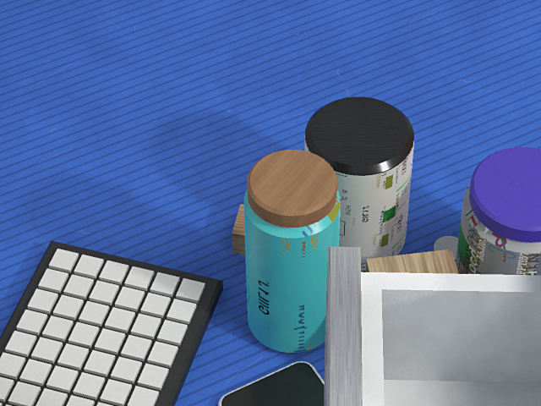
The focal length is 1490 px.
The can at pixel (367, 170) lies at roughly 99 centimetres from the camera.
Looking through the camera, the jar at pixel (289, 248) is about 93 centimetres away.
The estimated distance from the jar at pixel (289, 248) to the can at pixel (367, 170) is 9 centimetres.
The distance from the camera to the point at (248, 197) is 93 centimetres.
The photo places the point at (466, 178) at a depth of 113 centimetres.
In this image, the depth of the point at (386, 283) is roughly 55 centimetres.
